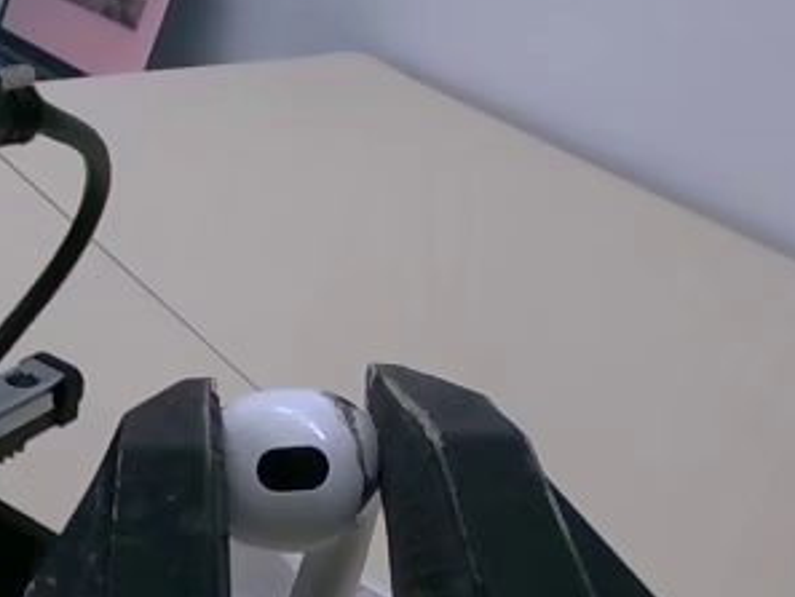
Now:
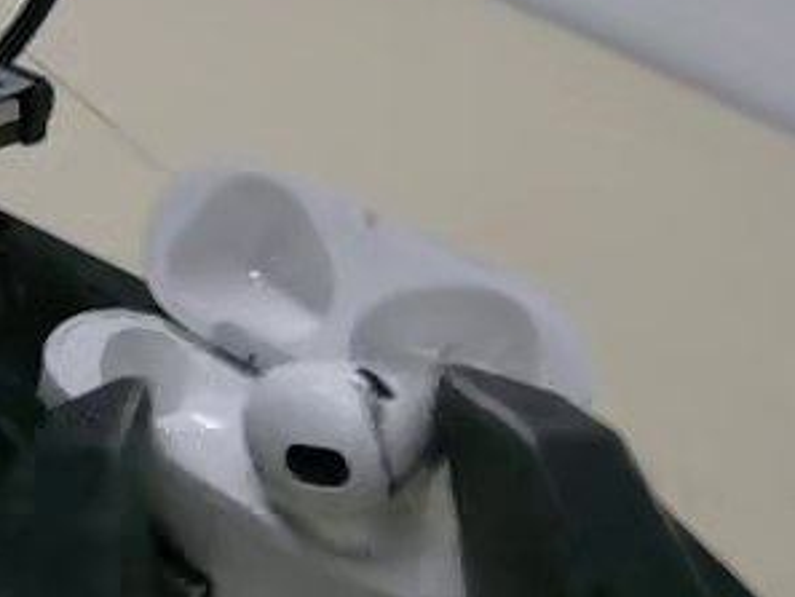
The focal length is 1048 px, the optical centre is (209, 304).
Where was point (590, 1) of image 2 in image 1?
[589, 124]
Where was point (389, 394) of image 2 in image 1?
moved
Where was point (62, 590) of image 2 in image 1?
on the gripper
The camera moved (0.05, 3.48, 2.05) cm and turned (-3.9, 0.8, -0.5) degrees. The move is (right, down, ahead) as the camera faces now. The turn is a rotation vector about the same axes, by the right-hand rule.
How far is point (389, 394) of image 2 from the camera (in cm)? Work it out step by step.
Same point in image 1: it moved, so can't triangulate
Depth by eye ≈ 9.4 cm
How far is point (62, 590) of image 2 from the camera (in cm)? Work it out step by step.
Same point in image 1: it moves with the camera, so can't triangulate
Depth by eye ≈ 6.7 cm
